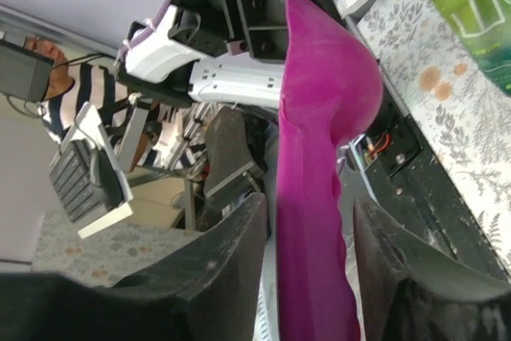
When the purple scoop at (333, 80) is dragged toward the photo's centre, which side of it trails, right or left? right
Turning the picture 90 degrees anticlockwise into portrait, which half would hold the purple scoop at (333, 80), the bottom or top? top
